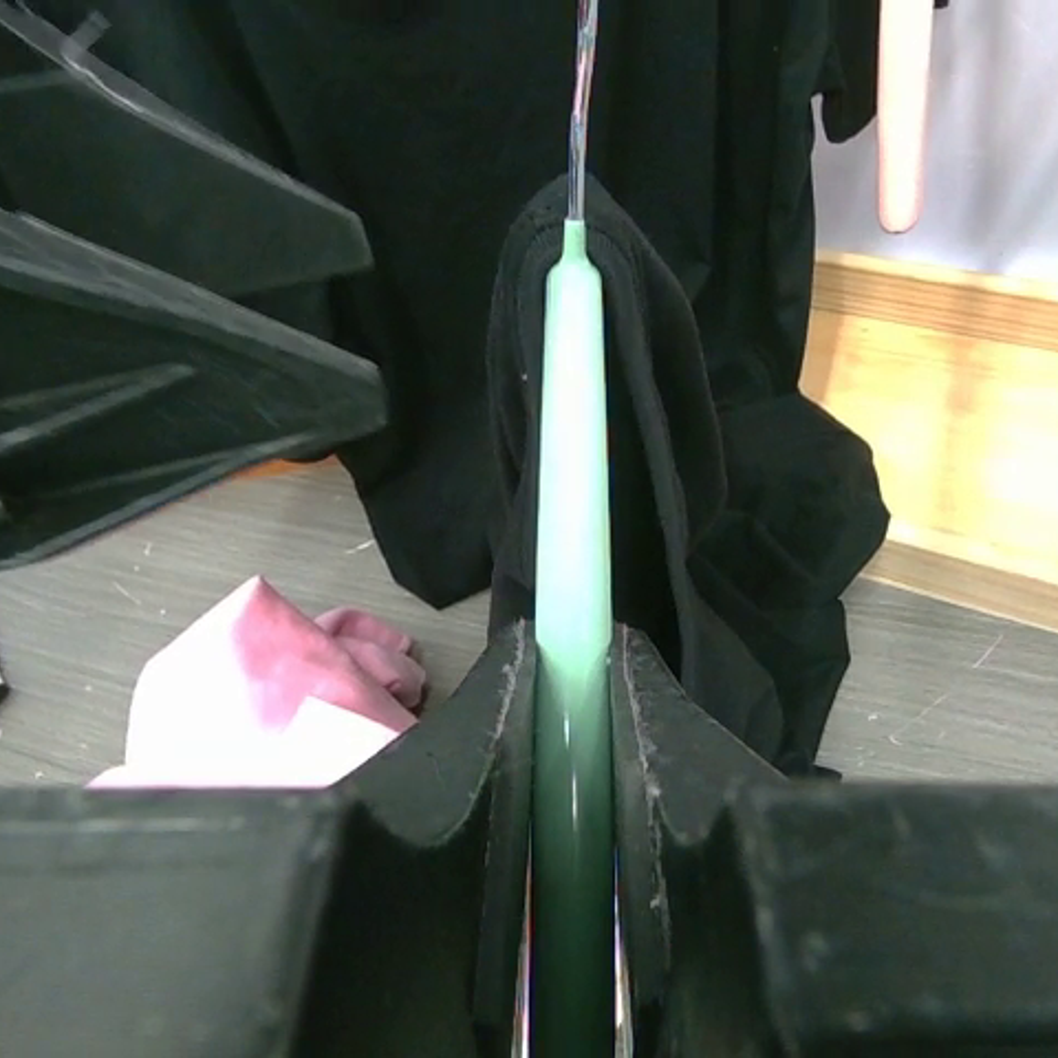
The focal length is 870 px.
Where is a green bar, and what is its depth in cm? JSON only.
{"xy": [576, 975], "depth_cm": 10.2}
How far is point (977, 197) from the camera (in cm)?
64.7
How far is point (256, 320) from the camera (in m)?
0.156
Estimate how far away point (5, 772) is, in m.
0.600
